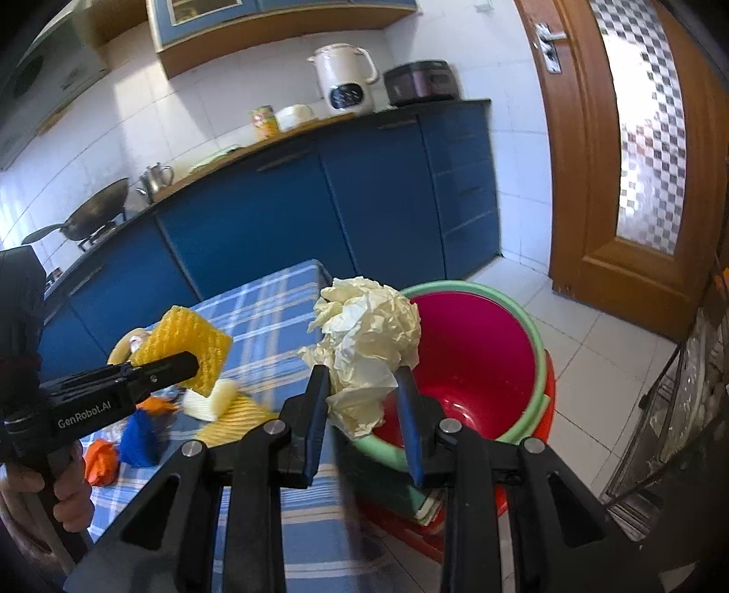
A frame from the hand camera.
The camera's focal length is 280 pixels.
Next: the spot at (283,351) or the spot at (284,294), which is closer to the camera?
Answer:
spot at (283,351)
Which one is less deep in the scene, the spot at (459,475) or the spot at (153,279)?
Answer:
spot at (459,475)
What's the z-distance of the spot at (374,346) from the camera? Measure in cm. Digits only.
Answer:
12.4
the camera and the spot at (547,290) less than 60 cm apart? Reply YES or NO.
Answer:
NO
